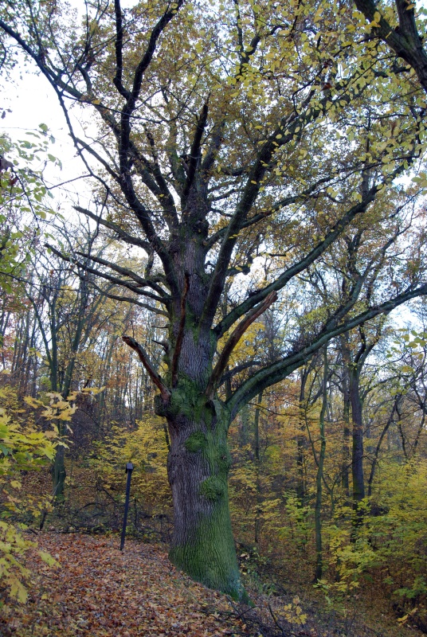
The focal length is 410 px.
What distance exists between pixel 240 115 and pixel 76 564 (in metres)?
6.53

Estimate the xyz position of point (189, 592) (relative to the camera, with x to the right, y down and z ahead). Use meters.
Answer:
(-0.28, 3.15, 4.76)

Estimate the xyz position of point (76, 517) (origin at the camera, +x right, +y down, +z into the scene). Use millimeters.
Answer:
(-3406, 4947, 10242)

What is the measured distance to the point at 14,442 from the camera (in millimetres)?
2494

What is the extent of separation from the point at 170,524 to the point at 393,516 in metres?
5.60

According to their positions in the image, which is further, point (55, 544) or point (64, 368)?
point (64, 368)

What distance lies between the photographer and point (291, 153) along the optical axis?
594cm

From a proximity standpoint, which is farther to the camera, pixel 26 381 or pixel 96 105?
pixel 26 381

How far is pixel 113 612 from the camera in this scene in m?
3.94

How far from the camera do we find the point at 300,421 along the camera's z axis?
1381 centimetres

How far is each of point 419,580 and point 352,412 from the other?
5562 millimetres

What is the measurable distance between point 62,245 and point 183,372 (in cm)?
288

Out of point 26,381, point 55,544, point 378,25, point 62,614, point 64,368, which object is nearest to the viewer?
point 378,25

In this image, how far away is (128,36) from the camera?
5.54 meters

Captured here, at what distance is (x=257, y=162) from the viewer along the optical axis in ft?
17.2

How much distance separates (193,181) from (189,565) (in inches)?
232

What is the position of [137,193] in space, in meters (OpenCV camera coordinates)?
(-1.45, -2.37, 7.87)

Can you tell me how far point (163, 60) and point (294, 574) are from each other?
12.7 meters

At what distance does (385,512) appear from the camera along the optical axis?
1273 cm

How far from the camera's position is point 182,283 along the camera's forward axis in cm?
735

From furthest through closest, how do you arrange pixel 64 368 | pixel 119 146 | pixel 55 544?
pixel 64 368
pixel 55 544
pixel 119 146

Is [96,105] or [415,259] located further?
[415,259]

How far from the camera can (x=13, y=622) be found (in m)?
2.95
